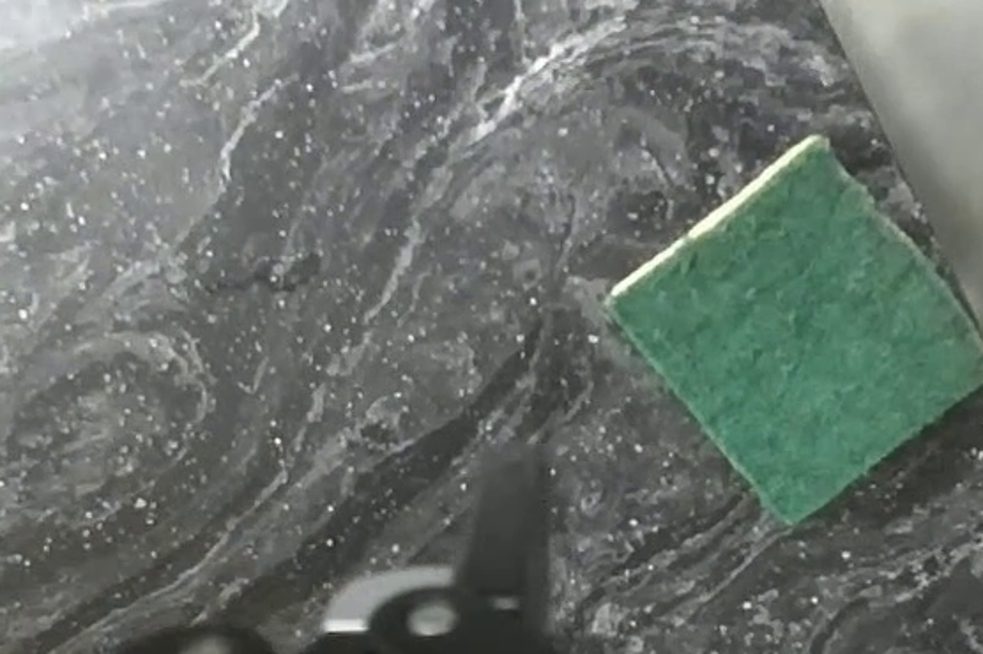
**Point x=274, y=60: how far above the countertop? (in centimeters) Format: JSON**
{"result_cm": 0.0}

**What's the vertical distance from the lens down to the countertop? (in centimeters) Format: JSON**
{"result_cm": 34.3}

